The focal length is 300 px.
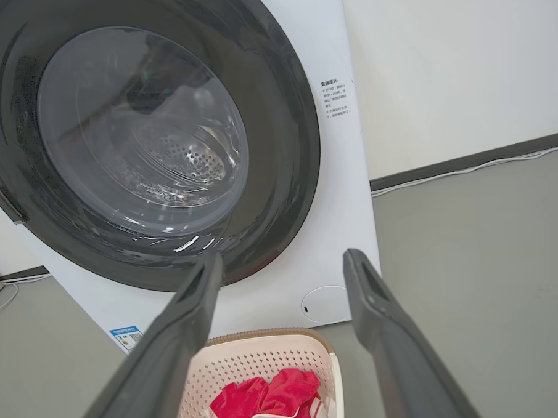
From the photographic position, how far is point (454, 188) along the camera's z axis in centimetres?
99.3

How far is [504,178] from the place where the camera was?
0.955m

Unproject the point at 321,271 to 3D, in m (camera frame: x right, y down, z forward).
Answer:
(0.084, 0.125, 0.595)

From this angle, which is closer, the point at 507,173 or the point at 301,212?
the point at 301,212

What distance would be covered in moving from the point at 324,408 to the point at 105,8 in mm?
650

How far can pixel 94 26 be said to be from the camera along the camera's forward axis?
386 millimetres

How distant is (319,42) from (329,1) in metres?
0.044

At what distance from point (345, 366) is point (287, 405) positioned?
161 mm

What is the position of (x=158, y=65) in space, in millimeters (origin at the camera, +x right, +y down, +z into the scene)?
(-168, -200, 438)

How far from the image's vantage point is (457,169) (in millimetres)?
1106

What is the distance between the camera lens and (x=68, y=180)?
50.9 cm

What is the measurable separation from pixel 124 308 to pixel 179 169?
13.86 inches

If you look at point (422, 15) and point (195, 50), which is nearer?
point (195, 50)

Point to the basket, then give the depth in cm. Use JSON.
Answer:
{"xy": [253, 362], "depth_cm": 54.9}

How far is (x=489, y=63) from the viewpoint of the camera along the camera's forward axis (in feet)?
3.139

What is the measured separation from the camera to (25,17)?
1.207 feet

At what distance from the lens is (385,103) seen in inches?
39.49

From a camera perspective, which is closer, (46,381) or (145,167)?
(145,167)
